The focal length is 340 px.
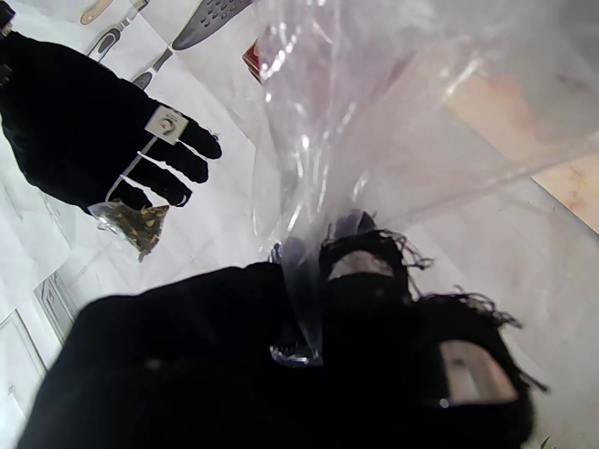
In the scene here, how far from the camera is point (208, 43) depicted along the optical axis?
56.0 centimetres

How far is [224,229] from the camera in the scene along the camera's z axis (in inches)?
20.07

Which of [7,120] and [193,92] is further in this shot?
[193,92]

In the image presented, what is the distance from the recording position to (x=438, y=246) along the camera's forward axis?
0.446 meters

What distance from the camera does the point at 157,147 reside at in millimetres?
280

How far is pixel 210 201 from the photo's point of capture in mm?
524

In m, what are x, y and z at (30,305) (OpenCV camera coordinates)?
(-0.446, 0.135, 0.568)

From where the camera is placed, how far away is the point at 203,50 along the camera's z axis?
1.838ft

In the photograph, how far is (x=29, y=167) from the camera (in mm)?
236

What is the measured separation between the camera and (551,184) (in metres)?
0.404

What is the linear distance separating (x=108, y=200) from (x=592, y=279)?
52.7cm

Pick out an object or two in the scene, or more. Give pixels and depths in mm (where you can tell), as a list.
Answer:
- clear plastic bag (409, 125)
- tea bag (135, 225): 245 mm

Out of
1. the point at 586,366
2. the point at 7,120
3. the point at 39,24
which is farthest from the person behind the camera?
the point at 39,24

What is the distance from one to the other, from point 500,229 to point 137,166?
16.69 inches

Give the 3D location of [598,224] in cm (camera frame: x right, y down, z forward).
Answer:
(34.8, 0.0, 38.4)

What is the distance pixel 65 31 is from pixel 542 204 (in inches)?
32.81

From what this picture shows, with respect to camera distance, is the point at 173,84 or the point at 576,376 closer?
the point at 576,376

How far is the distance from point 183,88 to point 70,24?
281 mm
